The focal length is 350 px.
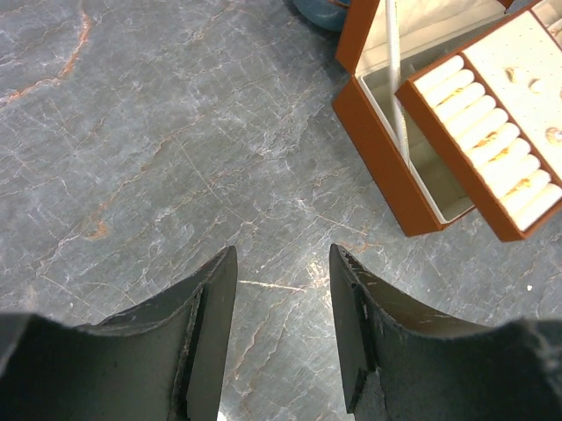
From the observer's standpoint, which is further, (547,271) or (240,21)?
(547,271)

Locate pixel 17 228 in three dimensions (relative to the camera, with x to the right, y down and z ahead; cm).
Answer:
(-23.3, 1.5, 29.6)

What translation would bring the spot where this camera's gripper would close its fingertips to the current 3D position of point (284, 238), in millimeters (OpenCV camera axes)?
(1, 8, 199)

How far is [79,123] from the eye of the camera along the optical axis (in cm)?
32.3

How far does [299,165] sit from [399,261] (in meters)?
0.150

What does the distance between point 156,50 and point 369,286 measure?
35.3cm

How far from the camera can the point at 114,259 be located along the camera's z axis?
0.309m

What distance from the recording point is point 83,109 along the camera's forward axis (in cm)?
32.6

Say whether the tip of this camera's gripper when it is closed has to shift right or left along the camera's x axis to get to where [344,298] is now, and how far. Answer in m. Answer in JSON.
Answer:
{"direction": "right", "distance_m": 0.021}

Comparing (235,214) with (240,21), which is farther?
(240,21)

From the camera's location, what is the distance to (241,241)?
0.338m

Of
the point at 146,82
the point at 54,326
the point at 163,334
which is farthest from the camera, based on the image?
the point at 146,82

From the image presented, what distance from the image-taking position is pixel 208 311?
9.6cm

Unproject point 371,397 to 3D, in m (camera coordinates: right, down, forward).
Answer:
(0.020, 0.044, 0.080)

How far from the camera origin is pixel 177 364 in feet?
0.232

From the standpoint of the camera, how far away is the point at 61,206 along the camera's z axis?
0.307 meters

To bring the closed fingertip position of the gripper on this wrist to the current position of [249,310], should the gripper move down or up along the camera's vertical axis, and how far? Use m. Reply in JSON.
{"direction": "down", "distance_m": 0.075}

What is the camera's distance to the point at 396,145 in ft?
1.076

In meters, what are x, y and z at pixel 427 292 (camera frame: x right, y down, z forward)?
(0.154, 0.088, 0.373)

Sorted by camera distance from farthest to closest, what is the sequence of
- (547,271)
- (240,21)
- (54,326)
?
(547,271), (240,21), (54,326)

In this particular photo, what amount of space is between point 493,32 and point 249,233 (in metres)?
0.285

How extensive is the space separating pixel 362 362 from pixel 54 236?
310 mm

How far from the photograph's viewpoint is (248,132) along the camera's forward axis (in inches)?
14.18

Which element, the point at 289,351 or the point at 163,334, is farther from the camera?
the point at 289,351

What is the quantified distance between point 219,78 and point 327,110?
0.401ft

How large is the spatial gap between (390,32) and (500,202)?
0.518 ft

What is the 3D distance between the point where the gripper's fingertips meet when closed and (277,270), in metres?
0.196
